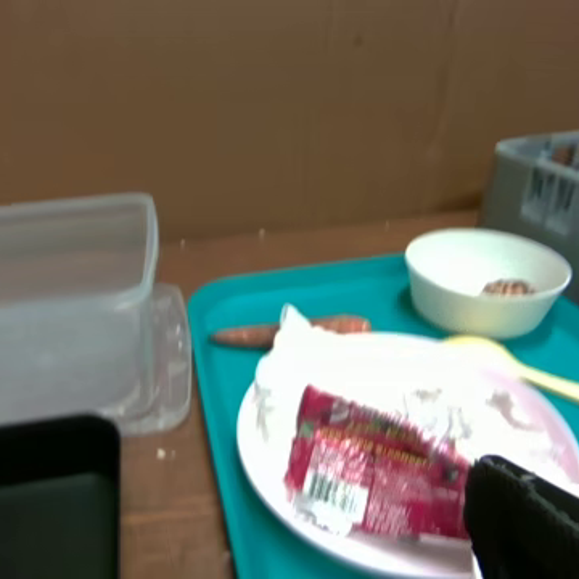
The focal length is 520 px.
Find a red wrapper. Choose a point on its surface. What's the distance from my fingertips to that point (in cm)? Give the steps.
Where the fingertips would meet: pixel (213, 476), depth: about 9.5 cm
Red wrapper: pixel (375, 481), depth: about 25.6 cm
Ahead = object depth - fingertip depth = 25.6 - 9.5 = 16.1 cm
Right of the fingertips: about 7.8 cm
Down from the fingertips: about 6.0 cm
Total distance = sqrt(ahead^2 + right^2 + down^2) = sqrt(16.1^2 + 7.8^2 + 6.0^2) = 18.9 cm
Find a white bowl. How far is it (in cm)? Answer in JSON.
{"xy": [459, 258], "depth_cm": 46.1}
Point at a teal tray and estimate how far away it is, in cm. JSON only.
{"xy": [576, 348], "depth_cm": 38.8}
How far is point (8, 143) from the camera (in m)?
0.545
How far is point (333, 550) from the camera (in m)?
0.252
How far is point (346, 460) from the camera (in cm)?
26.3
